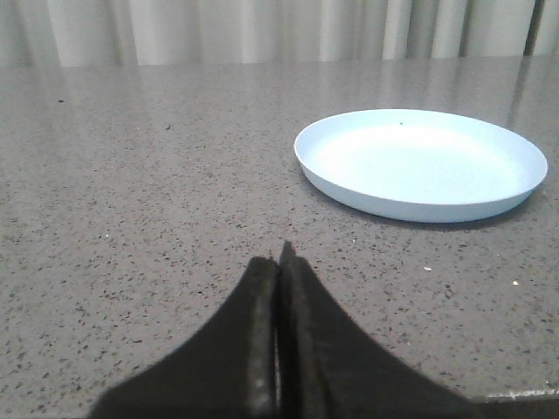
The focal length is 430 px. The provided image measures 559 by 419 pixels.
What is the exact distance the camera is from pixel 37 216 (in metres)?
0.292

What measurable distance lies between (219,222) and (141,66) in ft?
1.706

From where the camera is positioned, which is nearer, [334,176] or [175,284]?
[175,284]

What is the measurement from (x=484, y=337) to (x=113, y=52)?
28.55 inches

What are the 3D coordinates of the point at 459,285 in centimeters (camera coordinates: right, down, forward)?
(9.3, 4.9, 22.2)

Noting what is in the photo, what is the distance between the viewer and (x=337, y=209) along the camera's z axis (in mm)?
293

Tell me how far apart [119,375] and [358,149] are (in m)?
0.271

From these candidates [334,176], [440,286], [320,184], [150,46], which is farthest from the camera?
[150,46]

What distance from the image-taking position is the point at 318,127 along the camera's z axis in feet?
1.259

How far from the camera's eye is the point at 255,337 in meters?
0.076

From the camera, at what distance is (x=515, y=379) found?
17.3 centimetres

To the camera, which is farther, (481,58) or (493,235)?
(481,58)

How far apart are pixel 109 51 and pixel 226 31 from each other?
7.94 inches

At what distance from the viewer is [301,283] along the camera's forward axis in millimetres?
101

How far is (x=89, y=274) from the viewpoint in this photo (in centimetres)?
23.5

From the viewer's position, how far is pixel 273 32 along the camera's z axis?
28.43 inches

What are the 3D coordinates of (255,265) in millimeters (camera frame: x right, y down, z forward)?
(-6, 20, 112)

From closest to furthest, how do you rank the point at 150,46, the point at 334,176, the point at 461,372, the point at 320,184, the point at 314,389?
1. the point at 314,389
2. the point at 461,372
3. the point at 320,184
4. the point at 334,176
5. the point at 150,46

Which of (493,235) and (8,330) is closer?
(8,330)

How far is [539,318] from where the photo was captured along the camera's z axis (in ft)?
0.660

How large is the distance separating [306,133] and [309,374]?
309 millimetres

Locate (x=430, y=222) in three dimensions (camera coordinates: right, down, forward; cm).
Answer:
(9.5, 2.0, 27.2)

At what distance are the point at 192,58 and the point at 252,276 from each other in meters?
0.699
